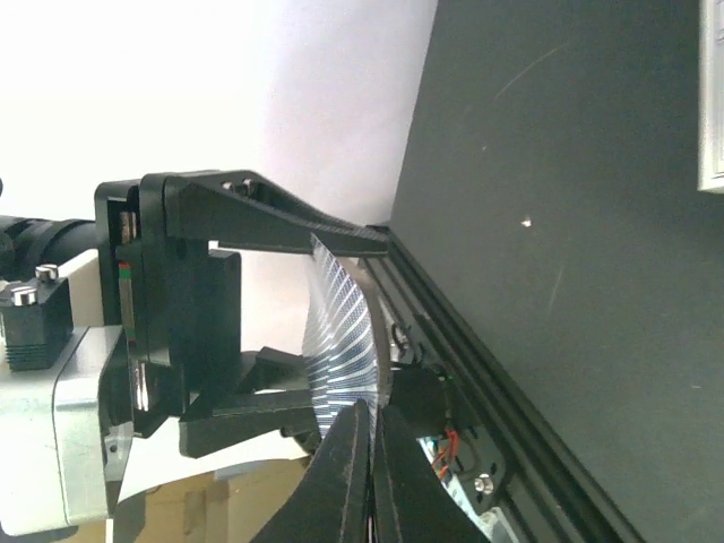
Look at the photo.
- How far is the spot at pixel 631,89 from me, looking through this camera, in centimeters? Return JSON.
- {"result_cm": 24.5}
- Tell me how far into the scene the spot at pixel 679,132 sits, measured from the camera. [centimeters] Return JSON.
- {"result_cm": 21.8}
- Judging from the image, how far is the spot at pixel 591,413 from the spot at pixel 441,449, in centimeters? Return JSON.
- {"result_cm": 17.0}
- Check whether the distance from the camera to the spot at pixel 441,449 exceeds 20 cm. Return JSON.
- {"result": true}
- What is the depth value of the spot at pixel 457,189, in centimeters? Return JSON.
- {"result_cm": 42.2}
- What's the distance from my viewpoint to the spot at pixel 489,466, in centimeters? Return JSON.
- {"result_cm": 34.7}
